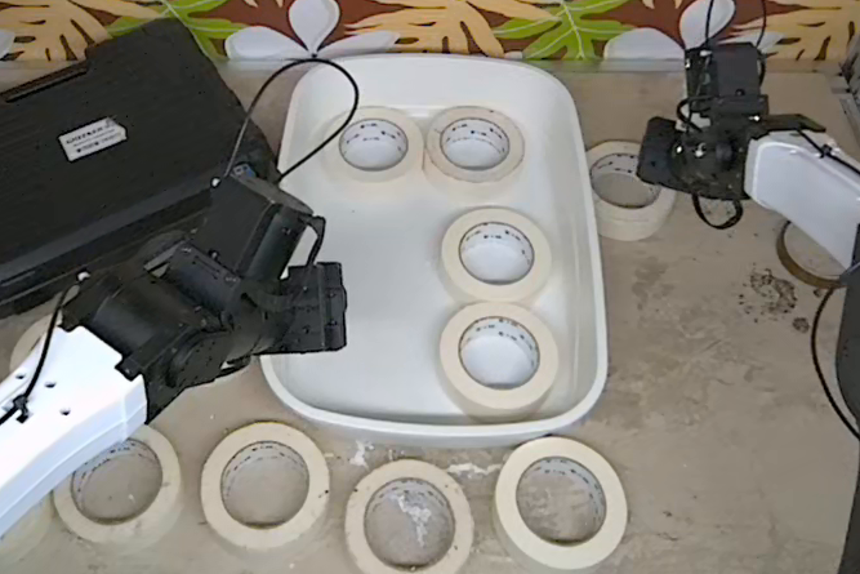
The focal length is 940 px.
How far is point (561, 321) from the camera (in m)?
0.98
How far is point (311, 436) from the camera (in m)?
0.89
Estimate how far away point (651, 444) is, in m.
0.92
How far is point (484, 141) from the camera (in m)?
1.15
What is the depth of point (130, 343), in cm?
53.3
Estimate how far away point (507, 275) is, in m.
1.03
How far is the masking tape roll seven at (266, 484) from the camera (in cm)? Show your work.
Actual size ≈ 11.2 cm
Endpoints: (211, 512), (322, 457)
Size in the image = √((322 - 211)² + (512 - 457)²) = 124 px
Distance = focal length × actual size / size in the image = 940 × 11.2 / 124 = 84.9 cm
